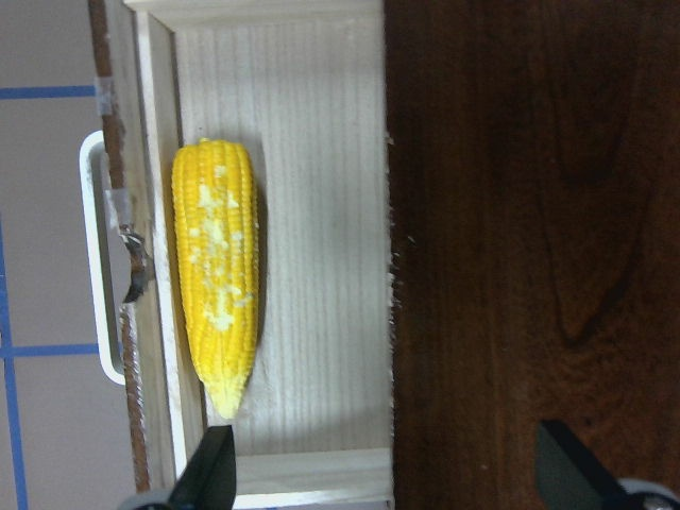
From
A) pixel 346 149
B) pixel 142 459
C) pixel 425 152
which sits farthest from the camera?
pixel 346 149

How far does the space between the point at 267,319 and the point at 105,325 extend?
0.10m

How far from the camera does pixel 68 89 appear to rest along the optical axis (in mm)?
445

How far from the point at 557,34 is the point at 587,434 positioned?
0.21 meters

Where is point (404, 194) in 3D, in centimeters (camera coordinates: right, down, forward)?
(3.2, -3.2, 25.4)

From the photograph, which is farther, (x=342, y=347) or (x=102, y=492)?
(x=102, y=492)

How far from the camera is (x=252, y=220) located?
12.18 inches

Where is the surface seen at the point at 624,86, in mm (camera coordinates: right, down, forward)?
(146, -88, 255)

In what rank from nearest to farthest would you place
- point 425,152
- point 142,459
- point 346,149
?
point 425,152
point 142,459
point 346,149

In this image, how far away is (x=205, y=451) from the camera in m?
0.13

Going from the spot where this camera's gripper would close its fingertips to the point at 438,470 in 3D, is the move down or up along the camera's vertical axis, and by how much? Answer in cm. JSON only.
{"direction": "down", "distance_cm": 5.9}

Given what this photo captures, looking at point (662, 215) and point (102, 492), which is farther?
point (102, 492)

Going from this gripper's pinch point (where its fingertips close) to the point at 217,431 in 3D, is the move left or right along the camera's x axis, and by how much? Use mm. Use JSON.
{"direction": "left", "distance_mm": 48}

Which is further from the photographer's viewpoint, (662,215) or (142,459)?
(142,459)

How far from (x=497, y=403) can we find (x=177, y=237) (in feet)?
0.69

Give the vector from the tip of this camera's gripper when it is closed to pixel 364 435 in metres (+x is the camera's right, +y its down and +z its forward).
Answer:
(0.004, 0.072, 0.198)

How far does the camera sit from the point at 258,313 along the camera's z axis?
13.70 inches

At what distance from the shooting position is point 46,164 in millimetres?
450

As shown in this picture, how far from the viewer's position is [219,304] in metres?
0.30

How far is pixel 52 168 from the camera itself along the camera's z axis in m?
0.45

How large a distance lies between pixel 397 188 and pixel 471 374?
107 millimetres

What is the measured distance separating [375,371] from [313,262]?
0.294 ft

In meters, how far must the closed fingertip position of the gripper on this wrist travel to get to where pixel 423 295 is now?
0.11

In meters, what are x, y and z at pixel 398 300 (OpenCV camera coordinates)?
(0.029, 0.023, 0.259)

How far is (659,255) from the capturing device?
0.868 ft

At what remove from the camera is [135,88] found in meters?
0.29

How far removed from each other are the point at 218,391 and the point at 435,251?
16.9cm
